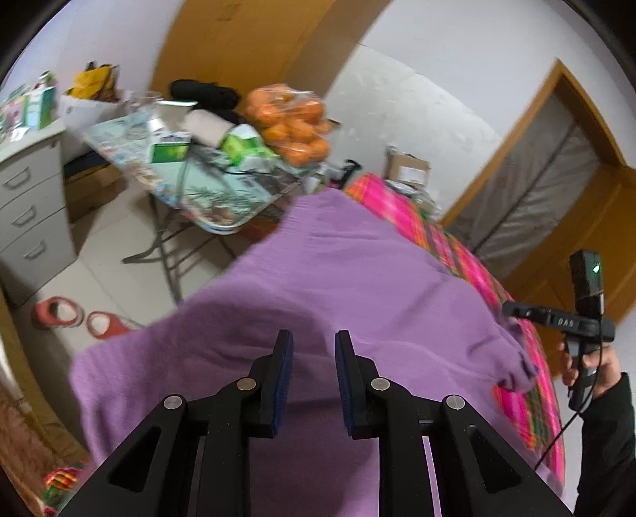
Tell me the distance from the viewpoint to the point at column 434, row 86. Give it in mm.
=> 902 mm.
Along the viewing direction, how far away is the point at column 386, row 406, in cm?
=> 6.6 cm.
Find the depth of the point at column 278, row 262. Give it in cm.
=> 18.4 cm.
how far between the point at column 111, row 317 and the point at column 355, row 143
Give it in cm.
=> 142.6 cm.
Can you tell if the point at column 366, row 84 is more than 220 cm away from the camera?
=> No.
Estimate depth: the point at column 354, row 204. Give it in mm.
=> 273 mm.
